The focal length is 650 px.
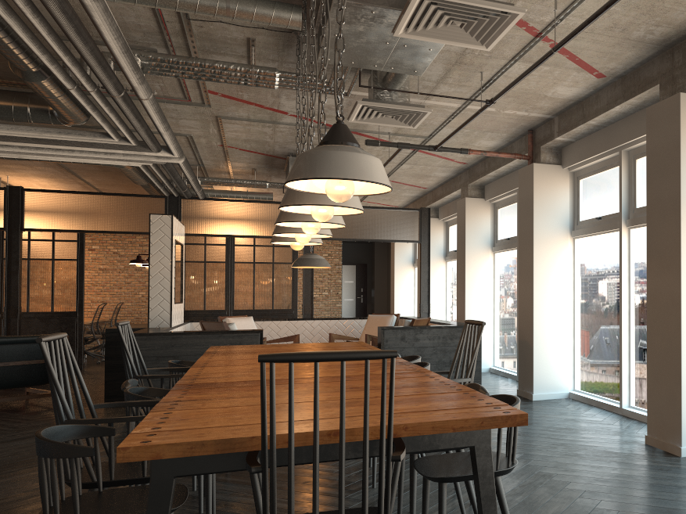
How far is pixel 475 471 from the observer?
2278mm

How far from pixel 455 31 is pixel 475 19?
6.8 inches

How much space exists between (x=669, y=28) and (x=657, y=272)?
1.79 m

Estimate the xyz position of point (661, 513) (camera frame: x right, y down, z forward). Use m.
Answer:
(1.64, 1.37, 3.11)

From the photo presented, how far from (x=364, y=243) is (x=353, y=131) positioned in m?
11.3

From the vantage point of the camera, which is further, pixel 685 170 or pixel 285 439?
pixel 685 170

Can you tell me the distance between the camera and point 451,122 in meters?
7.27

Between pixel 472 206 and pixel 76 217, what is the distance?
580 centimetres

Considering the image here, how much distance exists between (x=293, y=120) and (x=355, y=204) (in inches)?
195

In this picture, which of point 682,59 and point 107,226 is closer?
point 682,59

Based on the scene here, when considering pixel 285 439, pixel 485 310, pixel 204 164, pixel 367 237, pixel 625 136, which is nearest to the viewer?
pixel 285 439

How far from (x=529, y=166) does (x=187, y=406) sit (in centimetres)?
553

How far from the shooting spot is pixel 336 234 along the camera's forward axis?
38.2 feet

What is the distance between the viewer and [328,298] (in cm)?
1636

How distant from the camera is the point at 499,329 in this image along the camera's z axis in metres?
9.65

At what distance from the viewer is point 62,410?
2915 mm

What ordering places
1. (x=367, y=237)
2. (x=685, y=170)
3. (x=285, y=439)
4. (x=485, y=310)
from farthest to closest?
(x=367, y=237)
(x=485, y=310)
(x=685, y=170)
(x=285, y=439)

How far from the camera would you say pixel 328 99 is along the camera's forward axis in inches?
267

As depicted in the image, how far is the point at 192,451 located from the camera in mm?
1941

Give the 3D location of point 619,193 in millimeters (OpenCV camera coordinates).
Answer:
(2731, -668, 6197)

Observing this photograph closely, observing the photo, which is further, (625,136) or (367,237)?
(367,237)

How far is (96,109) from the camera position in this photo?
642 centimetres

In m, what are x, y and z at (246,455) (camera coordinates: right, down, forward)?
(-0.26, 0.58, 2.05)
